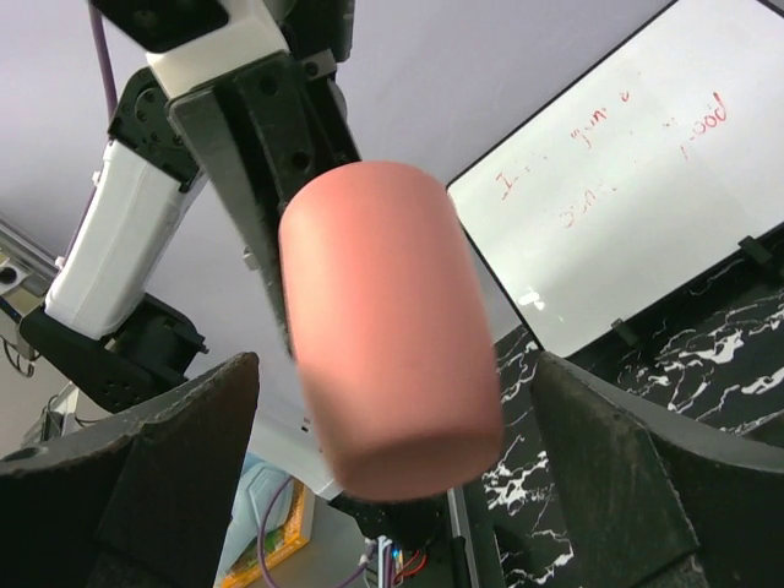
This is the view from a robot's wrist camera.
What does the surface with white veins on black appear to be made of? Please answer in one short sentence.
It appears to be made of marble or a marble-patterned material.
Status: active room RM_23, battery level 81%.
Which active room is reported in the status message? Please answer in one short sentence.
The reported active room is RM_23.
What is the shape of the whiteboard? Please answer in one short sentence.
The whiteboard is rectangular.
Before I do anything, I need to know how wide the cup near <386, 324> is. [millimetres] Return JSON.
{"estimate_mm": 64}
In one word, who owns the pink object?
Unknown
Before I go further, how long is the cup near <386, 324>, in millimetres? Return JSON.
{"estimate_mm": 120}
